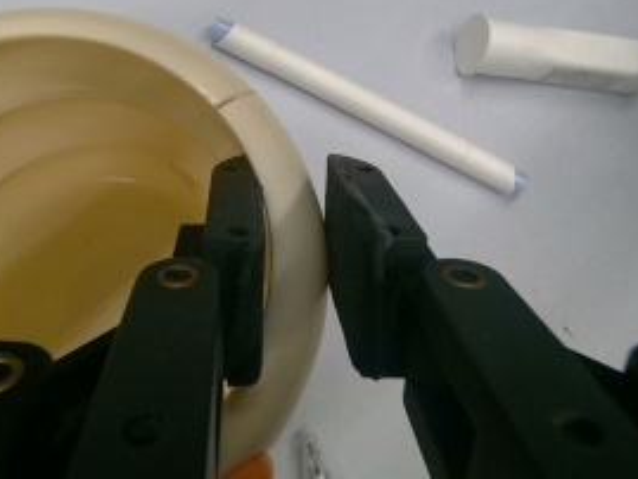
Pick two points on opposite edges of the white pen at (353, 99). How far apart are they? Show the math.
Physical size ~ 14.6 cm
Edges: (212, 26), (524, 187)
Apparent size = sqrt((524 - 212)**2 + (187 - 26)**2) = 351 px
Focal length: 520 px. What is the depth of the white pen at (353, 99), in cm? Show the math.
Depth = focal length * physical size / apparent size = 520 * 14.6 / 351 = 21.6 cm
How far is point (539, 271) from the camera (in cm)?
21.4
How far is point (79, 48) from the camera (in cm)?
11.5
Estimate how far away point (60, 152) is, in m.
0.15
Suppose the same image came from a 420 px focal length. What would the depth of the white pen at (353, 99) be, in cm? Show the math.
Depth = focal length * physical size / apparent size = 420 * 14.6 / 351 = 17.5 cm
